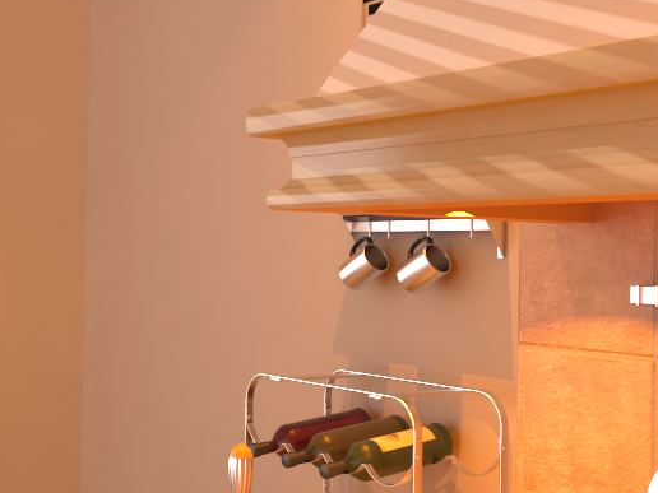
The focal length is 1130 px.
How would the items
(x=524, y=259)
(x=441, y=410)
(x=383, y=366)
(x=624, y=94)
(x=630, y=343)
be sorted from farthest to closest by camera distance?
(x=383, y=366)
(x=441, y=410)
(x=524, y=259)
(x=630, y=343)
(x=624, y=94)

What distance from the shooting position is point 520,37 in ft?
3.91

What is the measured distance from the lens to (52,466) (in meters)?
3.41

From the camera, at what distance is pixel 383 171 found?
131 cm

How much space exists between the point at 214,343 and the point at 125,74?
92cm

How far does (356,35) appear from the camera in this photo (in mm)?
2421

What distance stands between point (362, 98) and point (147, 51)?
2017 millimetres

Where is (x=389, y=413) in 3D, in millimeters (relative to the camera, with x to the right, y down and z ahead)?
(121, 339, 2308)

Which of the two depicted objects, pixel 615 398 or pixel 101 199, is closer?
pixel 615 398

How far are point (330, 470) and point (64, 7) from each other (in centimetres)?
201

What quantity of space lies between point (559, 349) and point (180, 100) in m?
1.56

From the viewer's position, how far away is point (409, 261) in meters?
2.14

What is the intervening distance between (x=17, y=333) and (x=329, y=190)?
2.22 metres

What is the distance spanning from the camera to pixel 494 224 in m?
2.05

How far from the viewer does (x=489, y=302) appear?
2094mm

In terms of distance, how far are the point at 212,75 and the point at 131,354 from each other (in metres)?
0.86

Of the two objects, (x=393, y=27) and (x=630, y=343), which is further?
(x=630, y=343)

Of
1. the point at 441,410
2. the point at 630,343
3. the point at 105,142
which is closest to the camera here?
the point at 630,343

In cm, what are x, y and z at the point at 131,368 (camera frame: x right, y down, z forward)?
(-56, 35, 321)

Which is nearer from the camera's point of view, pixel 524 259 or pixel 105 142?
pixel 524 259

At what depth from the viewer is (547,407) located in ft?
5.84

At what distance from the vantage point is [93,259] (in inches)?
135

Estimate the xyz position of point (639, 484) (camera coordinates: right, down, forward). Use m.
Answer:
(0.44, 0.34, 1.64)
